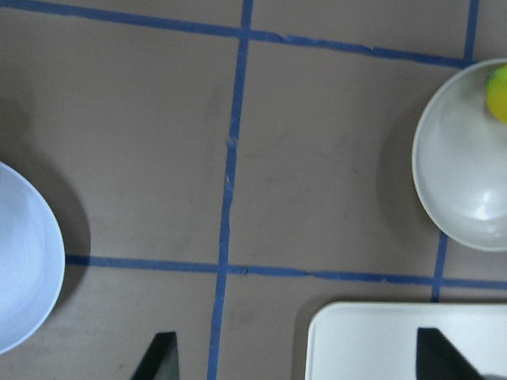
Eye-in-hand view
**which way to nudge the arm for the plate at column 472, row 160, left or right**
Right

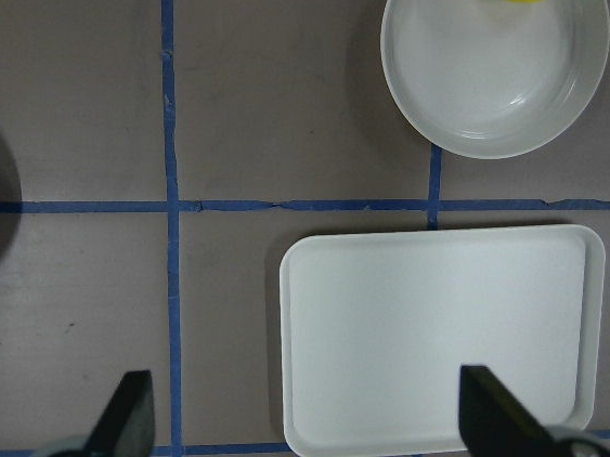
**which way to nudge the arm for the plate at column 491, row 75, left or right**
Right

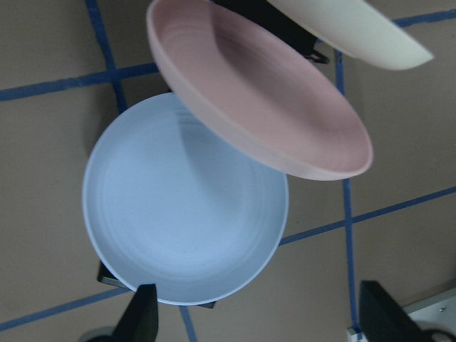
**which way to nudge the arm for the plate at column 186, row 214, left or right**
Left

